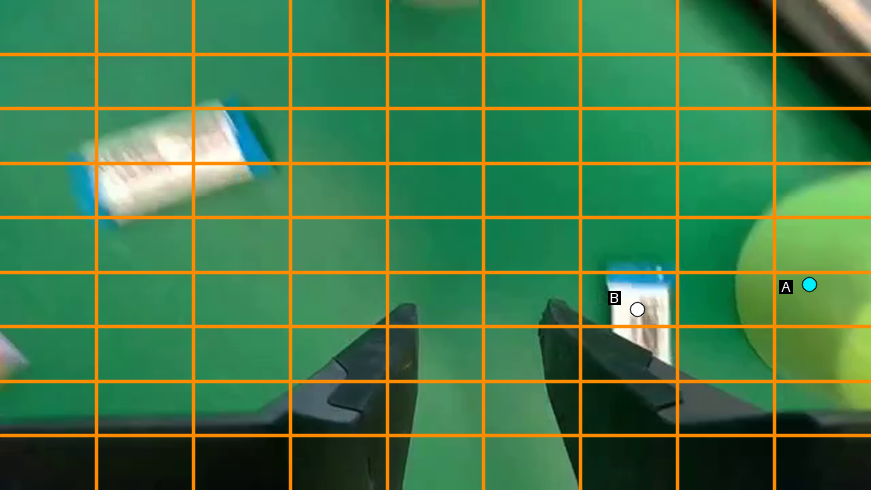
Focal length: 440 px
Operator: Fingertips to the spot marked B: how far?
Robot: 5 in
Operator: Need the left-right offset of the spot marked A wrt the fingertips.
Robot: 6 in to the right
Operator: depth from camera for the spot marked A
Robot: 7 in
